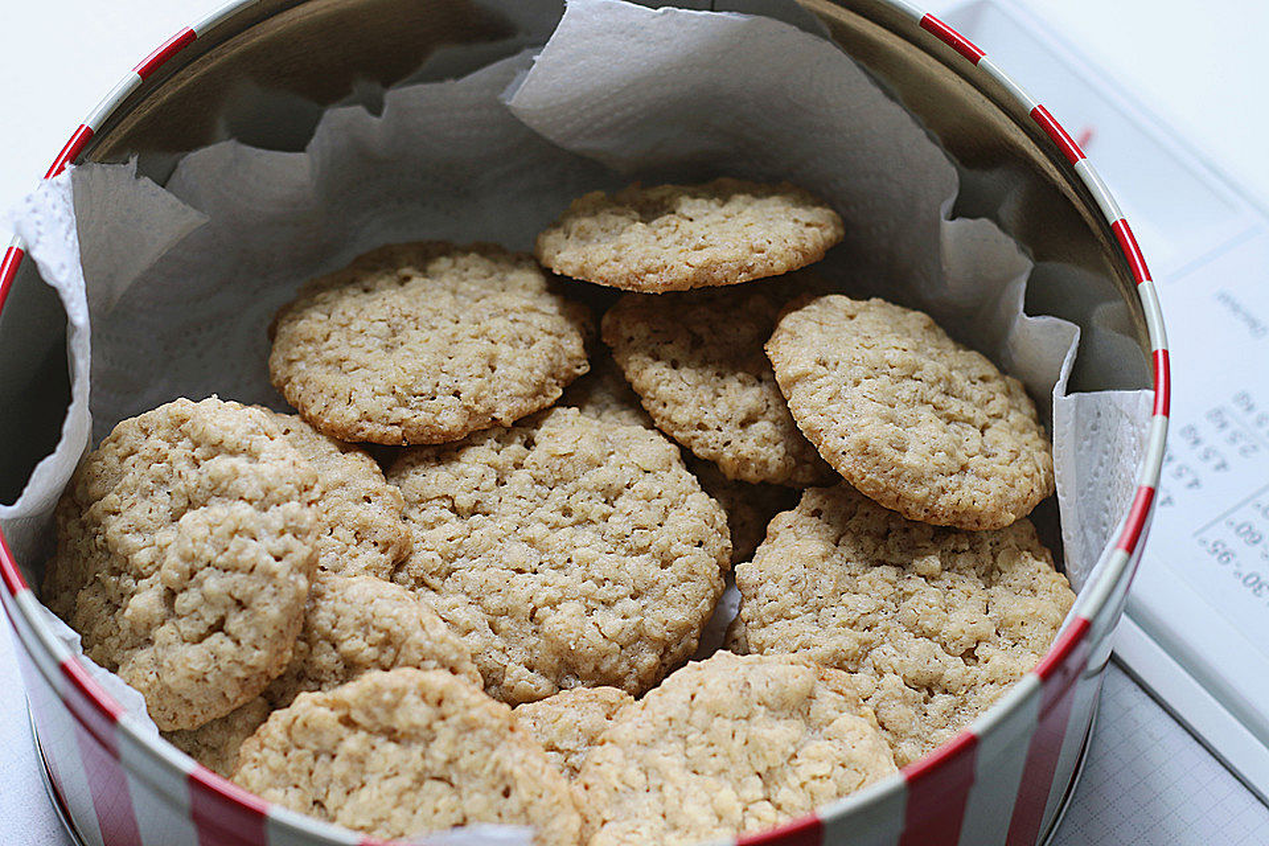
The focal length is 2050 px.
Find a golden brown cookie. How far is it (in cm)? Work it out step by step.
Pixel: (565, 551)
Endpoints: (390, 480), (715, 599)
Size in the image = sqrt((715 - 390)^2 + (599 - 480)^2) = 346 px
True size: about 6.7 cm
Distance from the camera = focal length * true size / size in the image = 2050 * 6.7 / 346 = 39.7 cm
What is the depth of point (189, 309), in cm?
43.5
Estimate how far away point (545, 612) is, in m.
0.388
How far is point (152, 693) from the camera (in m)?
0.352
